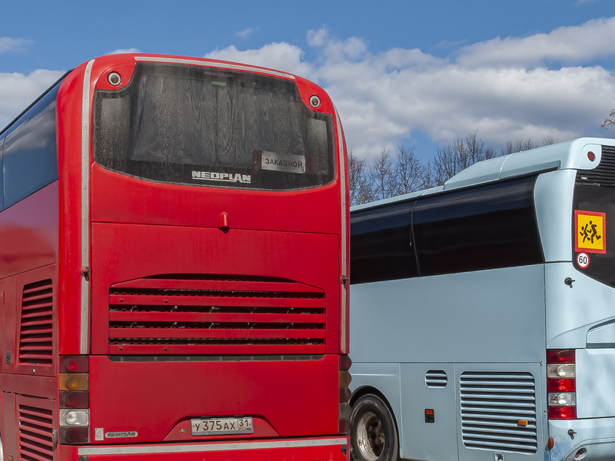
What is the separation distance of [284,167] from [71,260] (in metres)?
1.98

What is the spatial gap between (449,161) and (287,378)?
42.1 m

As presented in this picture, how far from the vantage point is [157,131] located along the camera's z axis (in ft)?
24.9

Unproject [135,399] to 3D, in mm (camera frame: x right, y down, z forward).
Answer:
(-1335, 1317, 7311)

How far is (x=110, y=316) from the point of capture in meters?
7.25

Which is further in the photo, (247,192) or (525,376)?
(525,376)

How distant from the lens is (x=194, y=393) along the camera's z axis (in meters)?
7.55

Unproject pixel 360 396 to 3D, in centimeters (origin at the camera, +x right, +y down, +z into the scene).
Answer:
(68, 211, 1201)

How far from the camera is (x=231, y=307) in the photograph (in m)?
7.73

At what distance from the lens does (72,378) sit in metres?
7.11

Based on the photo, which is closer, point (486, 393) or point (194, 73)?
point (194, 73)

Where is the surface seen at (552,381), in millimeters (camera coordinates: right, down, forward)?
(2328, 1437, 8958)

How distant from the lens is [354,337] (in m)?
12.0

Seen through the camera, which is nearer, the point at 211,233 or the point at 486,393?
the point at 211,233

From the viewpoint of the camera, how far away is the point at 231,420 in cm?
770

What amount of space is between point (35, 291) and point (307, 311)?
228cm

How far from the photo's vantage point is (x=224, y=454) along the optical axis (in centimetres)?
758

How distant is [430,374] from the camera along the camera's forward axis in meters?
10.6

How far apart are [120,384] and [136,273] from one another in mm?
863

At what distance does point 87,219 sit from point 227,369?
167cm

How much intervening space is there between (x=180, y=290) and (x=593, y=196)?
425cm
